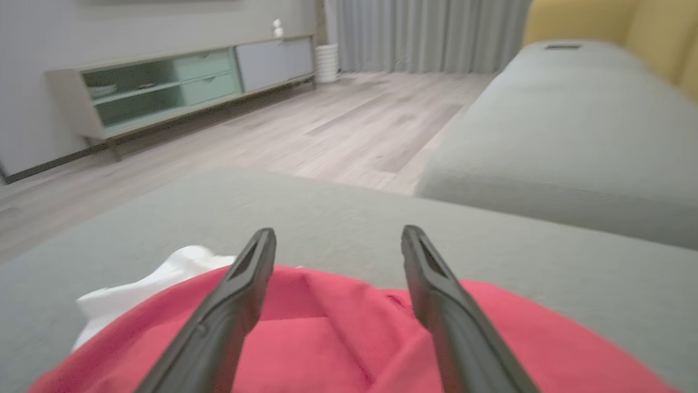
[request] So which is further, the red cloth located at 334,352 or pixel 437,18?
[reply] pixel 437,18
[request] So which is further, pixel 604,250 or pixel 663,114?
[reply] pixel 663,114
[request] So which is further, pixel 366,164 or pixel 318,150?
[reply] pixel 318,150
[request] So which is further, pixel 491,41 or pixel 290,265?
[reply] pixel 491,41
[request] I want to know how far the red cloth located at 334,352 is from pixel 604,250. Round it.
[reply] ~0.27 metres
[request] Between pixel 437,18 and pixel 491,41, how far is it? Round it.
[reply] ~0.60 metres
